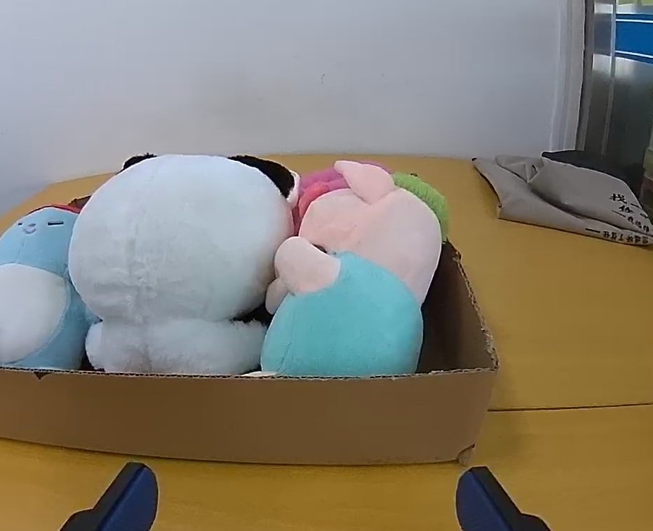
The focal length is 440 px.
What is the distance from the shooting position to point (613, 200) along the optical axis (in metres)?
0.66

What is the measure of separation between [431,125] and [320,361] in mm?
891

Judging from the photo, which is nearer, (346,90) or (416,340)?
(416,340)

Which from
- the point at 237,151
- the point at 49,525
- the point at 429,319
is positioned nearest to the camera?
the point at 49,525

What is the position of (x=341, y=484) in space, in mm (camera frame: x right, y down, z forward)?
(10, 134, 243)

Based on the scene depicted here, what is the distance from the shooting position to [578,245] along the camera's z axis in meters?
0.57

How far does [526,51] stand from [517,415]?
0.92 metres

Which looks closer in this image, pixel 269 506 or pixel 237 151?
pixel 269 506

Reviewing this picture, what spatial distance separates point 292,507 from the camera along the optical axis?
0.23 metres

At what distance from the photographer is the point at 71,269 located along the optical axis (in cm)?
26.0

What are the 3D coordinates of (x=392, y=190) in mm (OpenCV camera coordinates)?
(44, -51, 287)

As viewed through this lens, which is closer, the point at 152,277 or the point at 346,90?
the point at 152,277

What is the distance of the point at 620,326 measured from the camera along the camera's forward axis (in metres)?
0.39

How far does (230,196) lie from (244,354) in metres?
0.10

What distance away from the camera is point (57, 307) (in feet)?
0.95

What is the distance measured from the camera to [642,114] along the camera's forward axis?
2.446ft

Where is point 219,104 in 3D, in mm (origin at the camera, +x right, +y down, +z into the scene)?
(-248, -398, 977)

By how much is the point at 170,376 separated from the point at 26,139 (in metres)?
1.16

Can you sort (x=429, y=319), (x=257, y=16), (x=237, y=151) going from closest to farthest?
(x=429, y=319)
(x=257, y=16)
(x=237, y=151)

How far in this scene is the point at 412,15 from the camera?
2.795 ft

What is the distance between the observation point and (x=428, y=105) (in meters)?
0.96

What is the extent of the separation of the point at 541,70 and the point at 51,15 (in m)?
1.20

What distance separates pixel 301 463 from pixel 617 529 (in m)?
0.22
